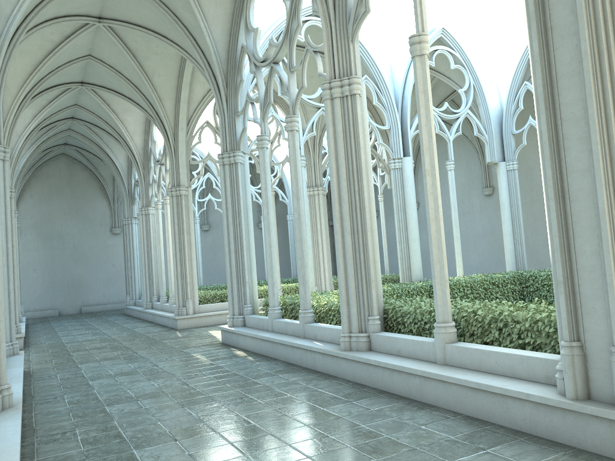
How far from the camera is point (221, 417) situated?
5.68 meters

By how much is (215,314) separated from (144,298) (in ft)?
16.9

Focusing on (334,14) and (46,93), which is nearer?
(334,14)

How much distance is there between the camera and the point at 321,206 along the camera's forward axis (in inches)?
691

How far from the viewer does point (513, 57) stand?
1735cm

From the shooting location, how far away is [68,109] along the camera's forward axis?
61.6ft

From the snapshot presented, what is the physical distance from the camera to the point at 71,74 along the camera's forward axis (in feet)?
51.5

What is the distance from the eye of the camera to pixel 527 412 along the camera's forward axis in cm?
449

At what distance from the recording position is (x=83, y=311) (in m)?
25.6

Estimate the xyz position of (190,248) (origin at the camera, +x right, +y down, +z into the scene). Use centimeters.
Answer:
(-342, 52, 1552)

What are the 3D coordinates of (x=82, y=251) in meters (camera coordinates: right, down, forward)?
(-10.98, 1.01, 25.99)

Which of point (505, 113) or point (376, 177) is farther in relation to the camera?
point (376, 177)

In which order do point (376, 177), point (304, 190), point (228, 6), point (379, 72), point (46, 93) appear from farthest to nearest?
point (376, 177) > point (46, 93) > point (379, 72) > point (304, 190) > point (228, 6)

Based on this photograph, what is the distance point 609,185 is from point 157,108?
13.6 meters

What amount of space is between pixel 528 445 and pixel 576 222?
5.91 feet

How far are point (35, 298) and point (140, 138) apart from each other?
1088 cm

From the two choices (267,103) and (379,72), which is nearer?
(267,103)

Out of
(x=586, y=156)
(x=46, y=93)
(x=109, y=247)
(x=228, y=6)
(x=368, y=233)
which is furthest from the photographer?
(x=109, y=247)

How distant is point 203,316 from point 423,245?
522 inches

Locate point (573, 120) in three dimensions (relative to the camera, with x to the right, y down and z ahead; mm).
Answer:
(2074, -855, 4156)

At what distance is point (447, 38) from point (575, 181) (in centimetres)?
1184

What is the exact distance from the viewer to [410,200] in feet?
44.0

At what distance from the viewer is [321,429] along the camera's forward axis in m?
5.01
